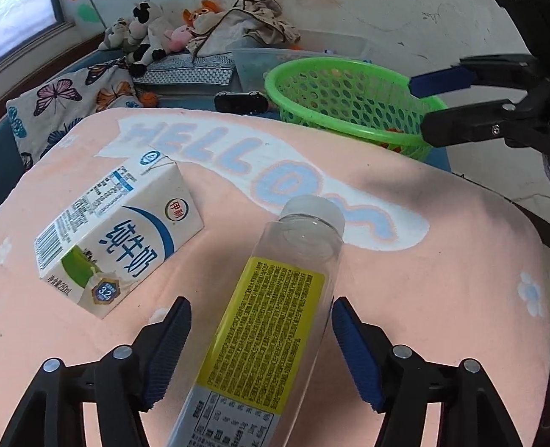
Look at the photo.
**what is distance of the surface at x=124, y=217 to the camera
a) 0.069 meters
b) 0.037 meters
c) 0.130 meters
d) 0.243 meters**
c

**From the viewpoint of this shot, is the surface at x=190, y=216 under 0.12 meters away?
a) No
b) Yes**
a

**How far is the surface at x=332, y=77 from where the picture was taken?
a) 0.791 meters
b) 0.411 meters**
b

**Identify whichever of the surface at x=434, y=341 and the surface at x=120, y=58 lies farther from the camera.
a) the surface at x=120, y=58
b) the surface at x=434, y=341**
a

